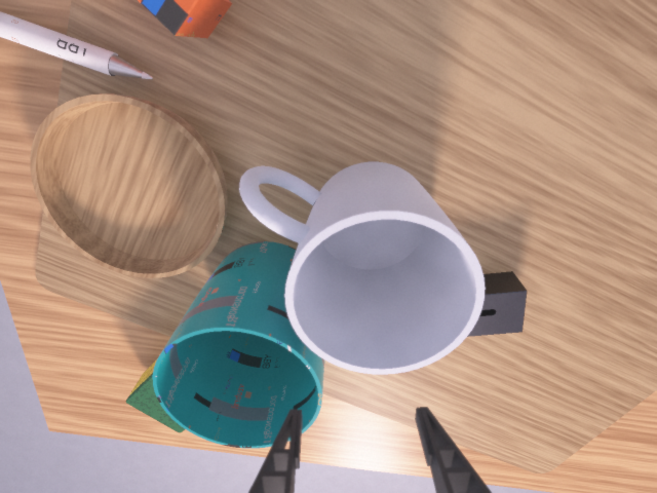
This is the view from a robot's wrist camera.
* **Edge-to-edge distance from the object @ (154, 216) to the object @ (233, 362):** 11 mm
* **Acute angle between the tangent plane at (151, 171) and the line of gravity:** 90°
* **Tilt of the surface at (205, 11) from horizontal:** 90°
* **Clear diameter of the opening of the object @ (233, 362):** 92 mm
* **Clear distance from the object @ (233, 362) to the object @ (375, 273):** 5 mm
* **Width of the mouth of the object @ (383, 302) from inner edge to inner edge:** 88 mm
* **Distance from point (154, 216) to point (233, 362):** 124 mm
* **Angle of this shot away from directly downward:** 28°
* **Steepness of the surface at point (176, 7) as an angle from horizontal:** 0°
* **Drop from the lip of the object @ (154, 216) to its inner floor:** 17 mm
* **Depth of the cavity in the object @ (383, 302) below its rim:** 96 mm
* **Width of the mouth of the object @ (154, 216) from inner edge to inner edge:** 120 mm
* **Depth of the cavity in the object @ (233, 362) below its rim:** 99 mm
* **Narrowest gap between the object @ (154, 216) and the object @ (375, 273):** 33 mm
